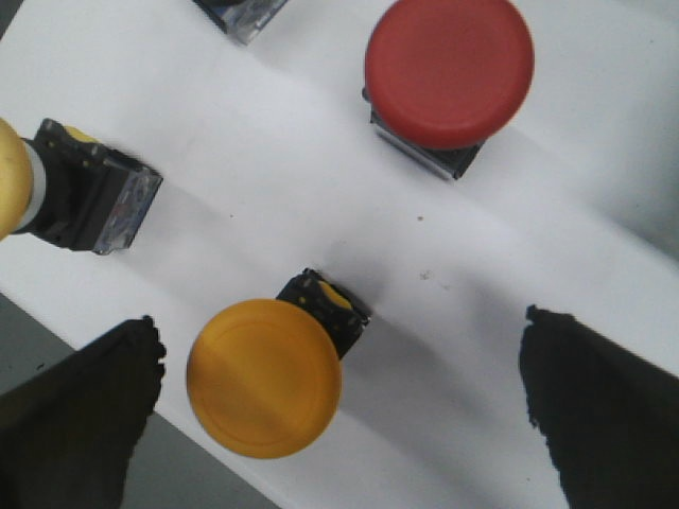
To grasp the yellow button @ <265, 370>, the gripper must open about 3.8 centimetres.
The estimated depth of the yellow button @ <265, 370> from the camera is 12.4 centimetres.
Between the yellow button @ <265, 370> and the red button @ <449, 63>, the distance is 8.3 centimetres.
